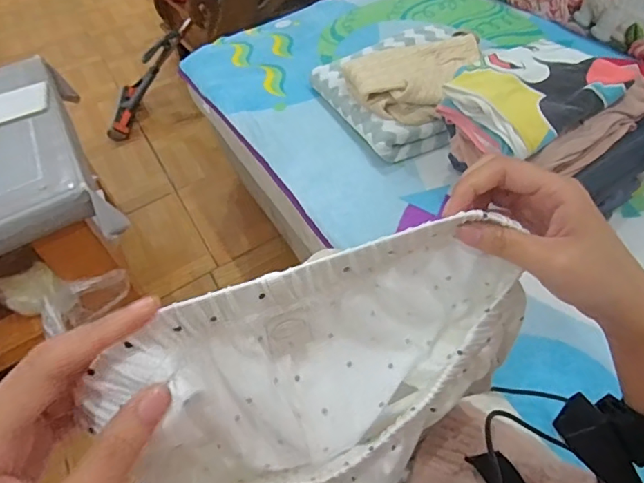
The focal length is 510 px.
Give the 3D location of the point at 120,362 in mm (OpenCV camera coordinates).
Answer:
(-83, 50, 244)

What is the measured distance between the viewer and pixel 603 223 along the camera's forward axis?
0.264 metres

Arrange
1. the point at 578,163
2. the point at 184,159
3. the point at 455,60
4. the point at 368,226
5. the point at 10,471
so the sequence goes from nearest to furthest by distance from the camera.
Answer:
the point at 10,471, the point at 578,163, the point at 368,226, the point at 455,60, the point at 184,159

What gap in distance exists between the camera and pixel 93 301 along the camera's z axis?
1157mm

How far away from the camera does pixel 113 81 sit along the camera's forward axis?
2.348 meters

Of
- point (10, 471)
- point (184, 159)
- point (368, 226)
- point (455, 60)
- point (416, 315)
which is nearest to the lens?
point (10, 471)

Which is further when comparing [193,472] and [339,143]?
[339,143]

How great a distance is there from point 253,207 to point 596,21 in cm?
104.3

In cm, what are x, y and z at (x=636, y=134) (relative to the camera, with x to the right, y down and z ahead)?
(47.1, -16.0, 68.7)

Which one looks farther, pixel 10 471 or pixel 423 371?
pixel 423 371

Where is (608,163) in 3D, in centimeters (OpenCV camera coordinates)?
(41.9, -11.4, 68.1)

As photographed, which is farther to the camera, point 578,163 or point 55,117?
point 55,117

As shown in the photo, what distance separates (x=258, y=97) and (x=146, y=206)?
68.6 cm

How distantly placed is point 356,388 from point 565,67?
61.6 centimetres

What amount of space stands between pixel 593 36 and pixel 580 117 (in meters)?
0.479

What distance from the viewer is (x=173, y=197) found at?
1.691 meters

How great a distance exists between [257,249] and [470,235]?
3.913 feet

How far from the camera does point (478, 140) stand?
27.07 inches

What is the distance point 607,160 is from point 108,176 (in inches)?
62.58

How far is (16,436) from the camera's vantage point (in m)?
0.223

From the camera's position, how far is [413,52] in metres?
0.921

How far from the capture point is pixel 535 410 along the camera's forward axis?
22.10 inches

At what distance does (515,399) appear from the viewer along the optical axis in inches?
22.59
